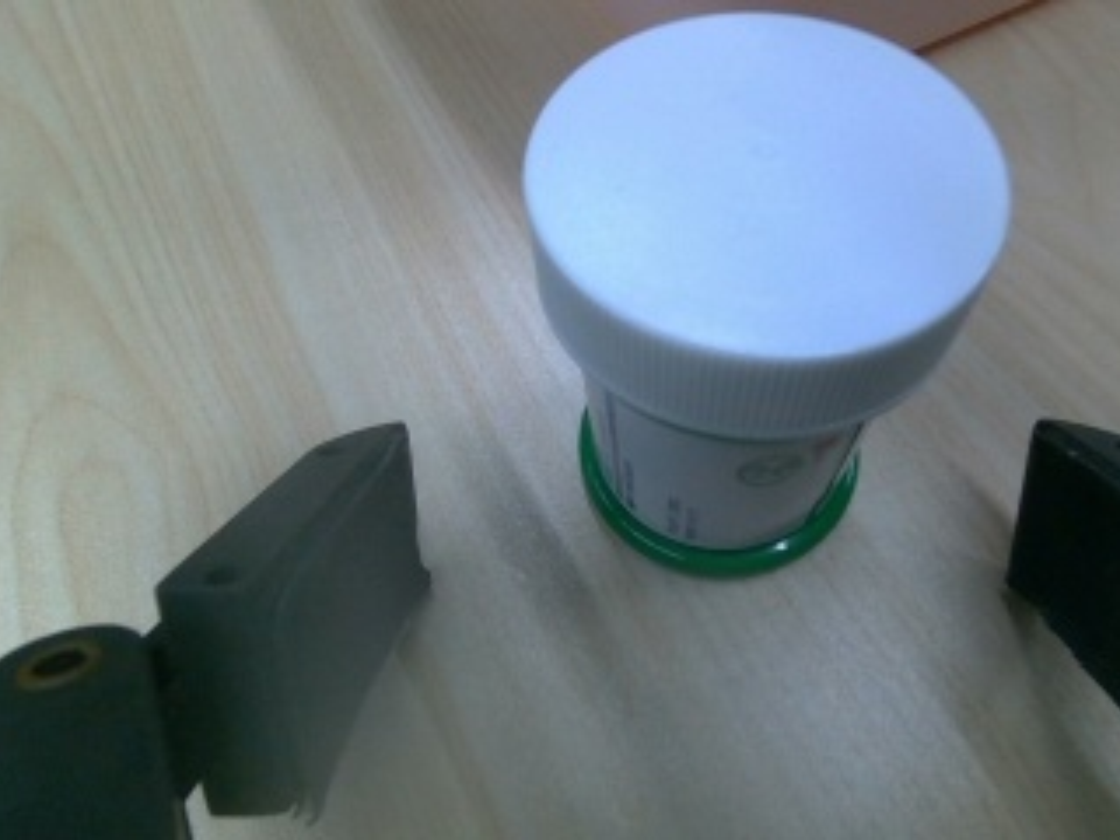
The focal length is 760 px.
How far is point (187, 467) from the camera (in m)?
0.110
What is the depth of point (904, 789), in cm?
8.9
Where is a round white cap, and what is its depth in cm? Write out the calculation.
Location: (768, 176)
Edge pixels: (533, 225), (1006, 225)
Size in the image = 1006 - 533 = 473 px
Actual size ≈ 3.7 cm
Distance = focal length * actual size / size in the image = 760 * 3.7 / 473 = 5.9 cm
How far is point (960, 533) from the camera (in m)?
0.105
